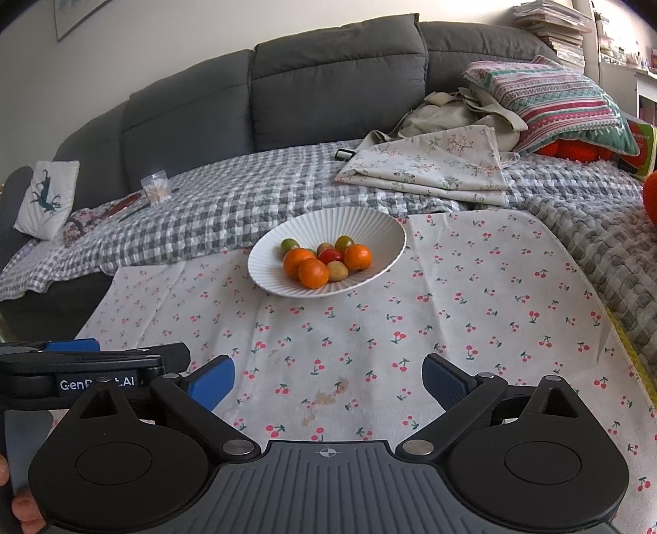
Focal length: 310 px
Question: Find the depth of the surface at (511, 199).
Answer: approx. 445 mm

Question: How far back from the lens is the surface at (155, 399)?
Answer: approx. 76 mm

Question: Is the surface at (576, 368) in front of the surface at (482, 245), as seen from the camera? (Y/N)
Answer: Y

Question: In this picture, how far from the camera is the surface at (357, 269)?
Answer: approx. 375 mm

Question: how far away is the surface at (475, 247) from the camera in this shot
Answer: approx. 395 mm

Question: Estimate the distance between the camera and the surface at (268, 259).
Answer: approx. 427 mm

